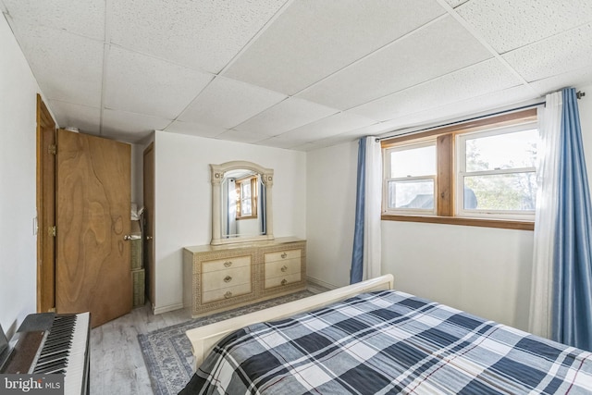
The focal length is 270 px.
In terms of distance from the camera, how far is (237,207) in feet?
12.4

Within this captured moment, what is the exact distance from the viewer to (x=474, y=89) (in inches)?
79.0

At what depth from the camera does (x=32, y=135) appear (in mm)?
1683

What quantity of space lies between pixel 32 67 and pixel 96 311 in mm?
2391

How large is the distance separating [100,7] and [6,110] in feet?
2.16

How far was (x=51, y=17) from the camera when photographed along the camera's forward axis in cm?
120

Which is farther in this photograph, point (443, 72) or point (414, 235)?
point (414, 235)

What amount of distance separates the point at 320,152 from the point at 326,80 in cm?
242

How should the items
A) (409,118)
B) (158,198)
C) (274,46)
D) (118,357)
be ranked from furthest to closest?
(158,198), (409,118), (118,357), (274,46)

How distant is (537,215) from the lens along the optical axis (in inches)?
83.4

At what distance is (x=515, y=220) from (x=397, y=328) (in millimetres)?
1641

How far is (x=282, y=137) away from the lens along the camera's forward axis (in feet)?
11.5

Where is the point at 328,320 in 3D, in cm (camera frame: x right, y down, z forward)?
(21, 77, 167)

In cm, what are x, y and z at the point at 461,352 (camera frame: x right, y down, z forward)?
(82, 77, 132)

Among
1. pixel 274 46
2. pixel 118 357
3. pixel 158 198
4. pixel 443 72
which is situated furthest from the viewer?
pixel 158 198

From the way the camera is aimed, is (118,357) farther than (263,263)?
No

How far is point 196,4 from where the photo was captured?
3.74 ft

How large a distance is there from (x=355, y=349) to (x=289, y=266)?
8.52 feet

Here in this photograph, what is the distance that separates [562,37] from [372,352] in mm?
1871

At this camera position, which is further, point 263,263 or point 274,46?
point 263,263

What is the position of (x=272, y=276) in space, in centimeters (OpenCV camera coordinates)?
(-33, 110, 372)

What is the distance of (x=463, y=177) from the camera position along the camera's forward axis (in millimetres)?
2771

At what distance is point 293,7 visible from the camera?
1.16 meters
